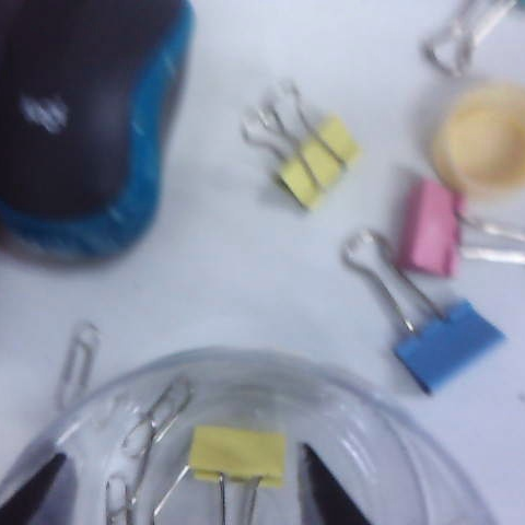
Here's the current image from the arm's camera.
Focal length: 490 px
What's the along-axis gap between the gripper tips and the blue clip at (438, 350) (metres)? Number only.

0.047

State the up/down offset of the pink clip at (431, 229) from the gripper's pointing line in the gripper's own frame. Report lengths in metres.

0.018 up

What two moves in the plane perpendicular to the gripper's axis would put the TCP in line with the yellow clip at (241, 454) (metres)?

0.011 right; 0.037 down

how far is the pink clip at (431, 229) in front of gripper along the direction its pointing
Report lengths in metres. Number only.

0.068

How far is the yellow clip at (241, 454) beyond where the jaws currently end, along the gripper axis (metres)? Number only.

0.033

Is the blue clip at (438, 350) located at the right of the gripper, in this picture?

Yes

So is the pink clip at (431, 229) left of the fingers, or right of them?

right

